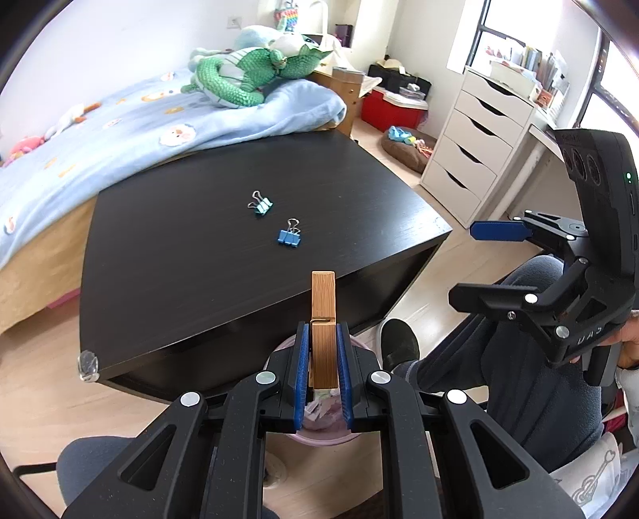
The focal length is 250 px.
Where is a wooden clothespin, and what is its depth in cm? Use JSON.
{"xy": [322, 280], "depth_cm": 12.6}
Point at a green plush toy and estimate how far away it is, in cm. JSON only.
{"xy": [231, 78], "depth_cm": 44.1}
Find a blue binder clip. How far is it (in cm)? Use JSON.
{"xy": [289, 236], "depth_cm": 30.9}
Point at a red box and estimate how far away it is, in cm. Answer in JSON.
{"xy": [380, 114], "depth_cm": 142.7}
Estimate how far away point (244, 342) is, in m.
0.35
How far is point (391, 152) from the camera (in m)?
1.29
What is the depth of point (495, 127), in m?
0.67
